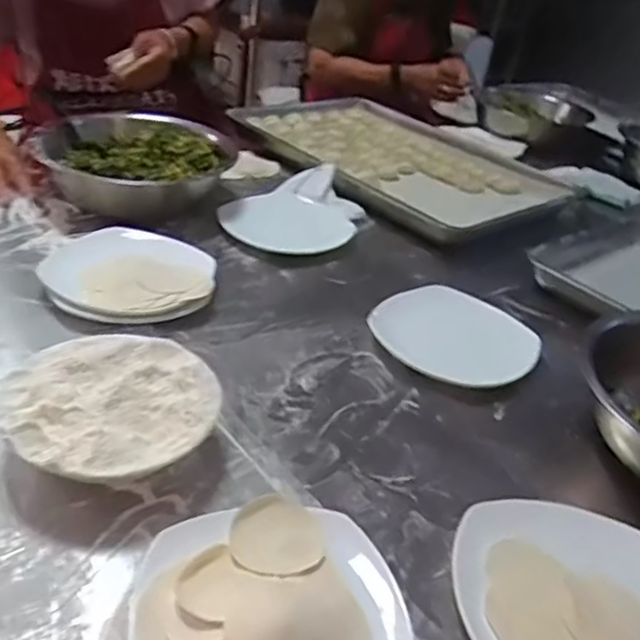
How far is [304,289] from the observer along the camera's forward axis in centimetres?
84.5

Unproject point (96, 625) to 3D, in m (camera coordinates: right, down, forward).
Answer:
(-0.147, 0.201, 0.438)

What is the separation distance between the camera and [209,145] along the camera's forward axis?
102.5 cm

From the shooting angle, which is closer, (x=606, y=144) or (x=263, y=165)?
(x=263, y=165)

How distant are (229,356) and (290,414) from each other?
104 mm

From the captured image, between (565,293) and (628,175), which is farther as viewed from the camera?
(628,175)

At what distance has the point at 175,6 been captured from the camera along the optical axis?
1.209 metres

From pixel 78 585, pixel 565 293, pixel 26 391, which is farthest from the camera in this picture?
pixel 565 293

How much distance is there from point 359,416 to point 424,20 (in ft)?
4.397

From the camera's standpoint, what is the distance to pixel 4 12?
111.7 centimetres

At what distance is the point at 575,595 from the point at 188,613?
280 mm

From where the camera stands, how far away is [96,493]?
527 millimetres

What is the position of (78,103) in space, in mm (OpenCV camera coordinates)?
(-446, -400, 1228)

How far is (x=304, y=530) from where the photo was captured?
0.511 meters

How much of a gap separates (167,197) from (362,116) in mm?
663

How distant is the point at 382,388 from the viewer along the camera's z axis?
0.703m

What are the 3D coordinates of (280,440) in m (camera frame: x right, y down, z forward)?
(-0.037, 0.111, 0.614)

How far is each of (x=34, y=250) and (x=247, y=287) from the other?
27.2cm

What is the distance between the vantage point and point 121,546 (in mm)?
491

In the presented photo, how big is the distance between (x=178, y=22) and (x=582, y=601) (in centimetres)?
114.6

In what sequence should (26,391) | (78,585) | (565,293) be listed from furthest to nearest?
1. (565,293)
2. (26,391)
3. (78,585)

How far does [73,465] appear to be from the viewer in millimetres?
478

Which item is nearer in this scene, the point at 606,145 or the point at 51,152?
the point at 51,152
